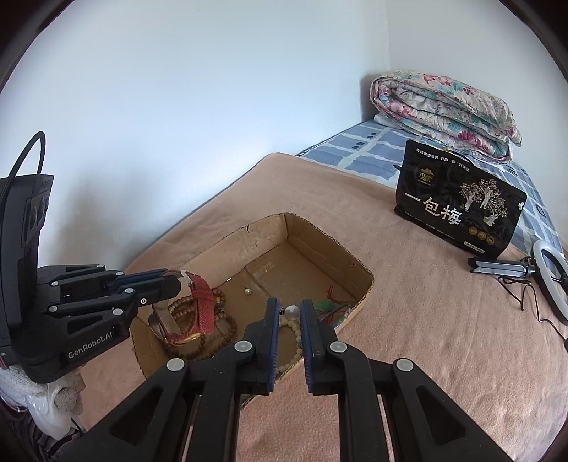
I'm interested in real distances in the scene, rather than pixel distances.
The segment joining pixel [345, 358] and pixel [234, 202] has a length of 41.9 cm.
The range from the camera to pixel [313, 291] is 28.0 cm.
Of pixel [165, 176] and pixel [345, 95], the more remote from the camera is pixel [345, 95].
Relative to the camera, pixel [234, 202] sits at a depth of 44.5 cm.
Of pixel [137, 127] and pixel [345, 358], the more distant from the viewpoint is pixel [137, 127].
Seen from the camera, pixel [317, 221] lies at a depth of 38.3 cm.
